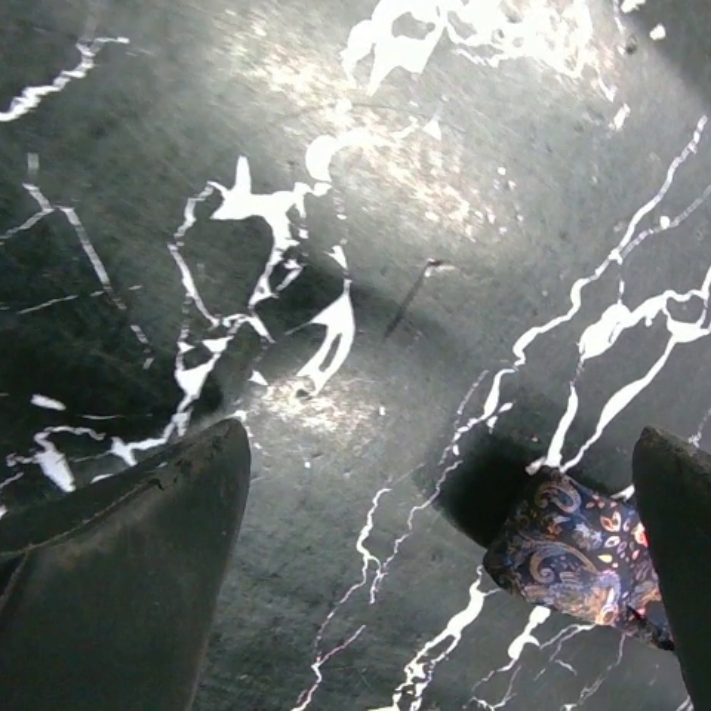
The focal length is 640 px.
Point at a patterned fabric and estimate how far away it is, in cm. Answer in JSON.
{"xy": [568, 559], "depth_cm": 18.0}
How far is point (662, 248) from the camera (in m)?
0.20
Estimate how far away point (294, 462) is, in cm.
17.3
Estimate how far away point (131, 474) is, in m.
0.11
